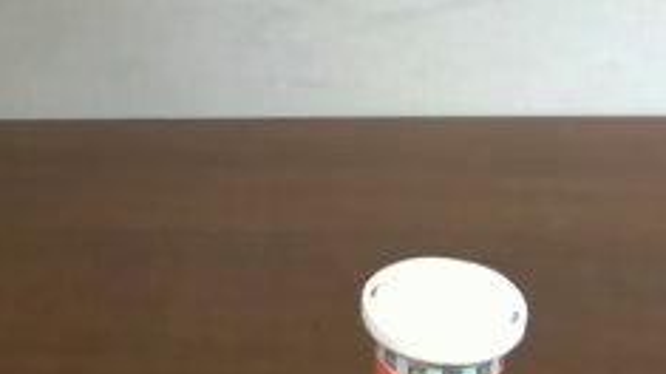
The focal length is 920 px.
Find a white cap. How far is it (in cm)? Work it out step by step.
Location: (440, 307)
Edges: (364, 311), (525, 311)
Apparent size = 525 − 364 = 161 px
Physical size ≈ 3.2 cm
Depth = focal length × physical size ÷ apparent size = 920 × 3.2 ÷ 161 = 18.3 cm
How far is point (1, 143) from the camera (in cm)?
62.8
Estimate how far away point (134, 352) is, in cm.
41.4
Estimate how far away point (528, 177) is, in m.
0.536
